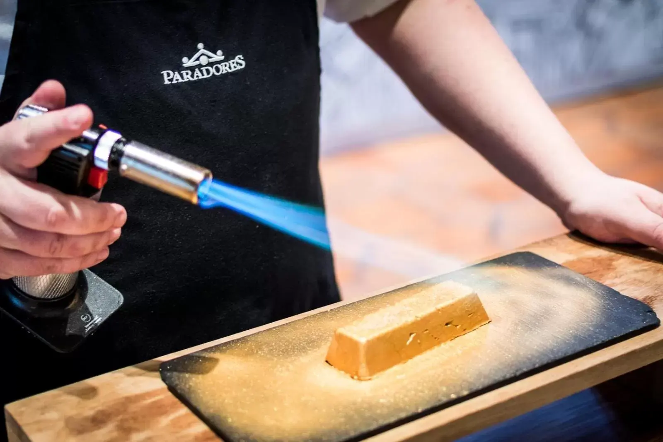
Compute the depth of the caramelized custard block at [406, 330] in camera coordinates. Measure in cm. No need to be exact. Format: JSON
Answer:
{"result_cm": 86}
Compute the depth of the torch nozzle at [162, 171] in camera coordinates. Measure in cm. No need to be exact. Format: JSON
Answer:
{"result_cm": 74}
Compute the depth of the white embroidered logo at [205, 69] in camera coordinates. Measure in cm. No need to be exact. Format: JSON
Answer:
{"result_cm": 99}
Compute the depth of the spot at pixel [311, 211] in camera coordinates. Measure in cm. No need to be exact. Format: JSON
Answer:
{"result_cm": 111}
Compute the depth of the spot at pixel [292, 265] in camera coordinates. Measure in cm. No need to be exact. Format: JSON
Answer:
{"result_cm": 108}
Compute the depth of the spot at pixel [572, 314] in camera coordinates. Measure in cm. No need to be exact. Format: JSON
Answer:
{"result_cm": 92}
